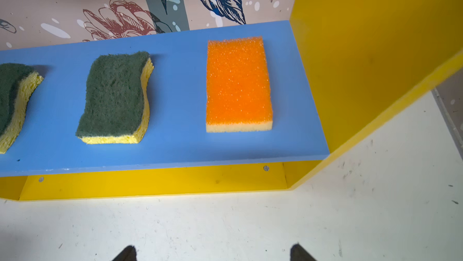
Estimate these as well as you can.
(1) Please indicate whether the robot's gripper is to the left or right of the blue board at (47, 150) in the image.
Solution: Right.
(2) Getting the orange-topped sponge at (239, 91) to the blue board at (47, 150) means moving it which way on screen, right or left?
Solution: Left.
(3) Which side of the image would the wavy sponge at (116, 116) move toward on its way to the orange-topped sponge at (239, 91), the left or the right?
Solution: Right.
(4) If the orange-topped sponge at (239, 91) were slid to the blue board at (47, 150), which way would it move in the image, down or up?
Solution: Down.
